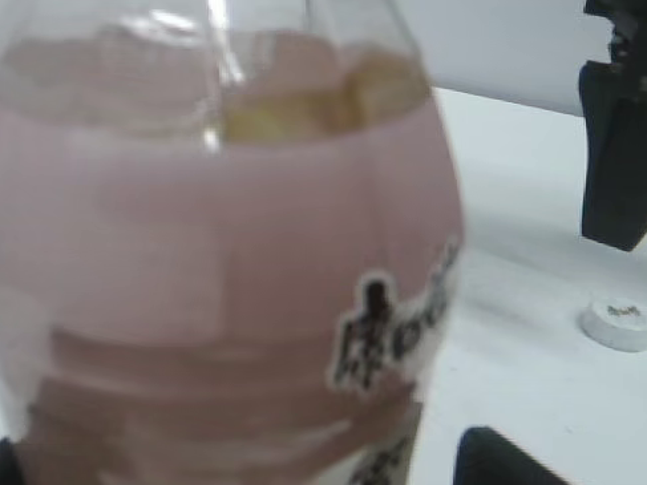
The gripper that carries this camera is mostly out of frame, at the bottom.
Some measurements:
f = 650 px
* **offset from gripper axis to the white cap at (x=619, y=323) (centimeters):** 16.7 to the right / 4.5 down
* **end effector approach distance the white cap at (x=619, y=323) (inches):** 6.6
